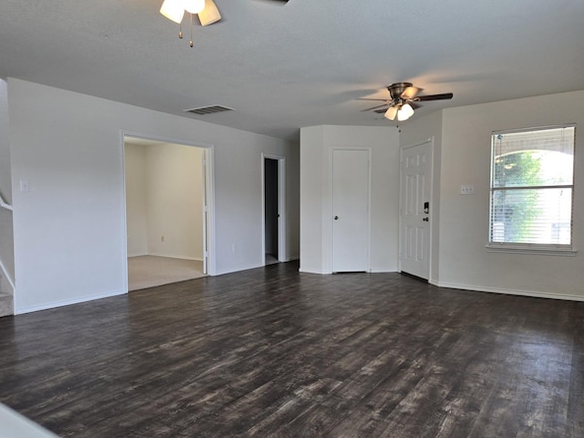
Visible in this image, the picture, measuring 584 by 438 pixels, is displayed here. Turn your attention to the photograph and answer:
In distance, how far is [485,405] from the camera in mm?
2168

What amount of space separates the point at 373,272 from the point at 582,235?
2.86 metres

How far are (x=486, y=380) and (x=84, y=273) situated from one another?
14.1 ft

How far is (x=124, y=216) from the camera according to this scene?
4.96 meters

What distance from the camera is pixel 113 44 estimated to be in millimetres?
3004

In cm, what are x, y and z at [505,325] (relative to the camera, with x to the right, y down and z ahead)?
(202, 100, 361)

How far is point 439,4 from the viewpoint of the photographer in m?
2.42

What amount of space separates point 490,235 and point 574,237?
34.1 inches

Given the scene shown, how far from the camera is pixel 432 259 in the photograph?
5.44m

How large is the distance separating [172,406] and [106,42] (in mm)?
2688

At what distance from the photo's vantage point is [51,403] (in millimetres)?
2169

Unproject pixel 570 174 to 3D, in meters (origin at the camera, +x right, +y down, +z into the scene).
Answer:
(3.27, -0.52, 4.51)

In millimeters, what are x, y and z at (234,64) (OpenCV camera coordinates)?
(-518, -1399, 3450)

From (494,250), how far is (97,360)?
15.2 ft

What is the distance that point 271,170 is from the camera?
861 centimetres

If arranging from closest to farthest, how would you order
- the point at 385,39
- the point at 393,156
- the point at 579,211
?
the point at 385,39, the point at 579,211, the point at 393,156

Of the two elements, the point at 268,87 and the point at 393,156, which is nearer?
the point at 268,87

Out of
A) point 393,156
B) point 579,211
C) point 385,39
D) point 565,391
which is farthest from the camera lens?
point 393,156

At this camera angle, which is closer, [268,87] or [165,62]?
[165,62]

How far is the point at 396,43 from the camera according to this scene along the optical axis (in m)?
3.02

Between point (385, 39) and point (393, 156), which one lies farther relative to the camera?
point (393, 156)

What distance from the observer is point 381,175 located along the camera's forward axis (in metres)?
6.33

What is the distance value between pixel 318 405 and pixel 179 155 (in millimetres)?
6855
